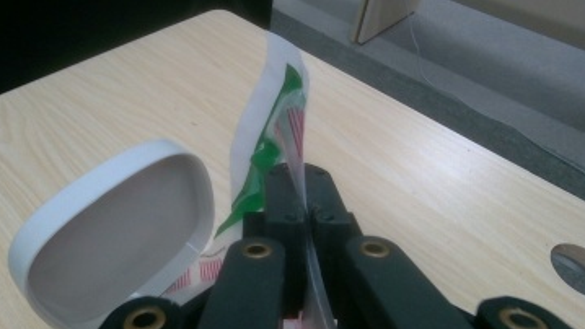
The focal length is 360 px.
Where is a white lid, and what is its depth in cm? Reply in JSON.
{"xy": [113, 238], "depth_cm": 12.7}
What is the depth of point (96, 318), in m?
0.139
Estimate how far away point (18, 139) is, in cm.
35.9
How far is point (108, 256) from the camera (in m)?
0.130
